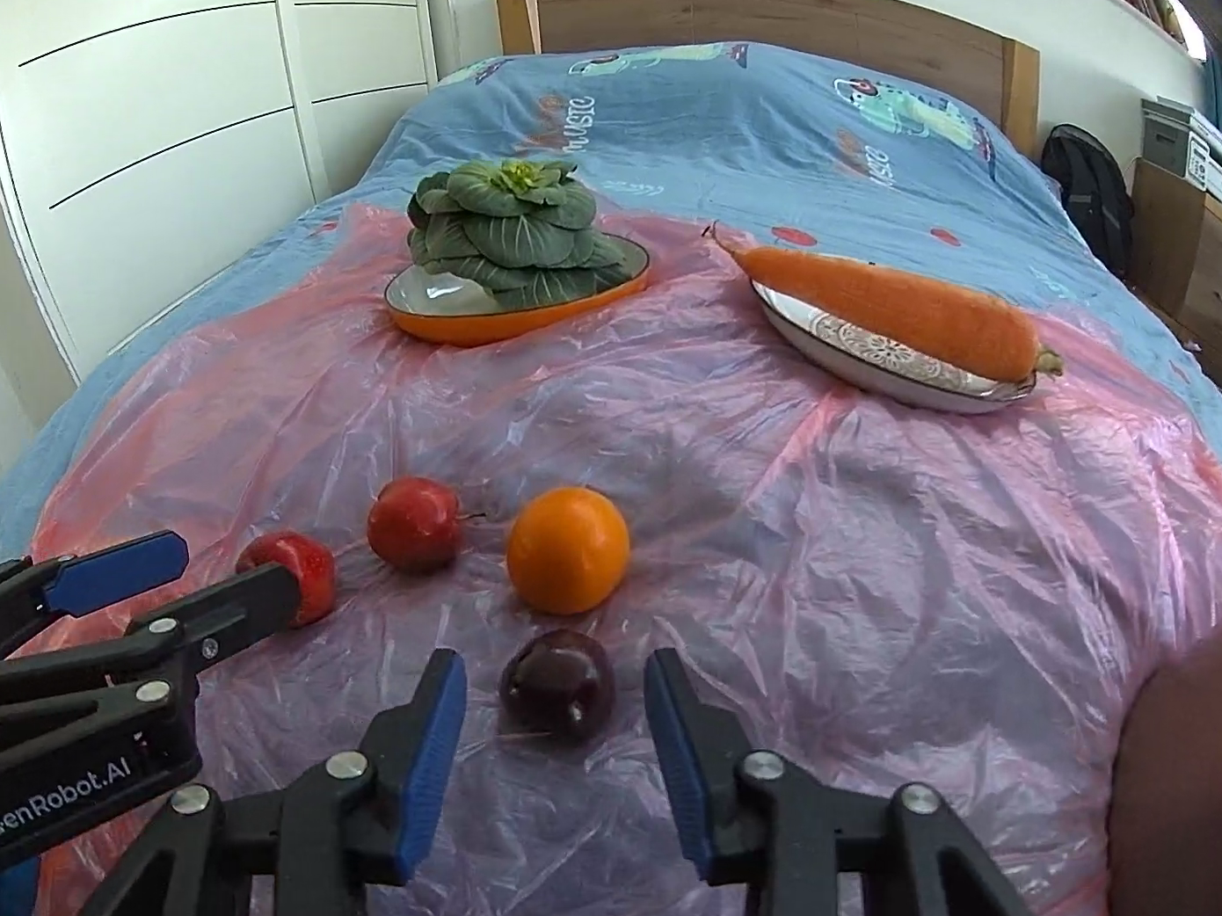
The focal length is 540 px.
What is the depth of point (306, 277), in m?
0.397
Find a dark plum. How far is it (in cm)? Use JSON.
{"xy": [557, 695], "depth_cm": 13.1}
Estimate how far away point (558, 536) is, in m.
0.157
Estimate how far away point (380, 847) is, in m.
0.063
